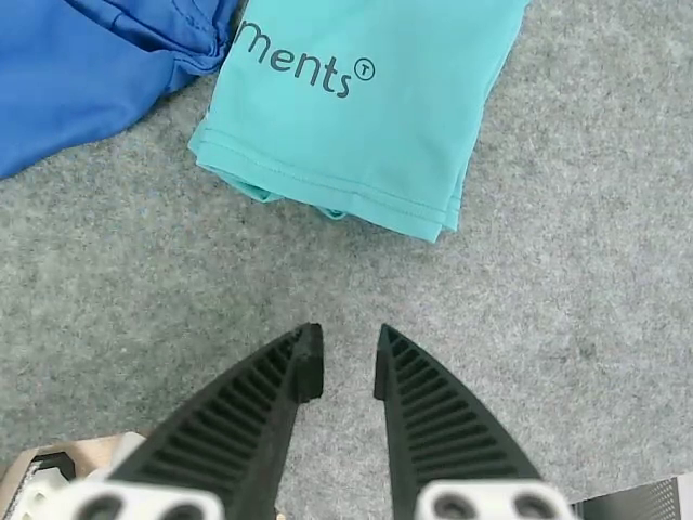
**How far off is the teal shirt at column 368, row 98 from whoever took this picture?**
255 millimetres.

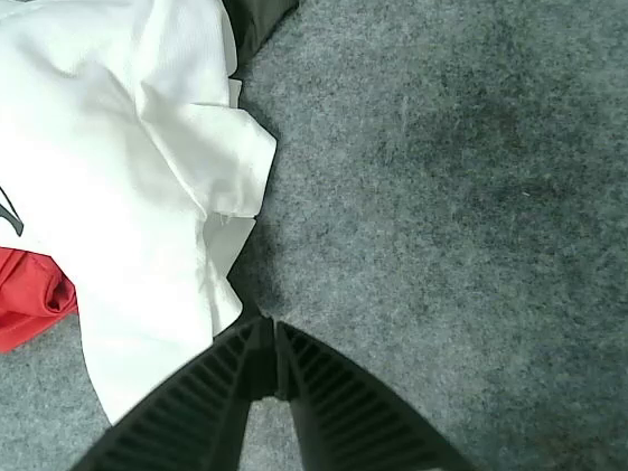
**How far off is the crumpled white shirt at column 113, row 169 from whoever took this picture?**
208 millimetres.

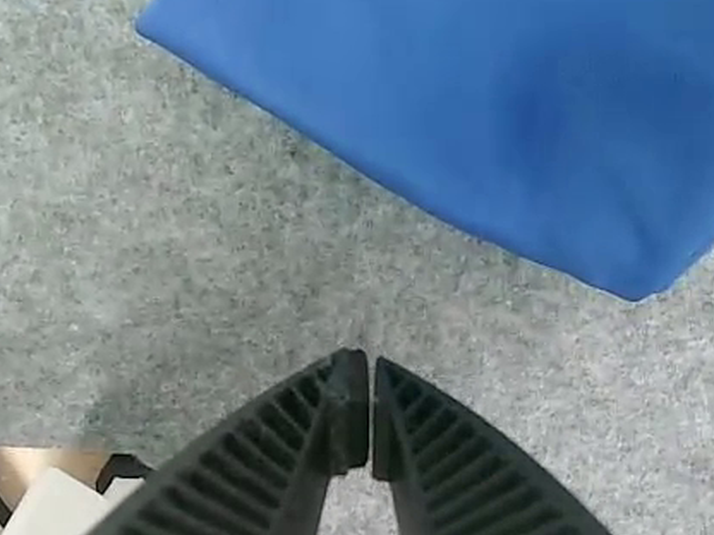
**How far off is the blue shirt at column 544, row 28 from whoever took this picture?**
177 millimetres.

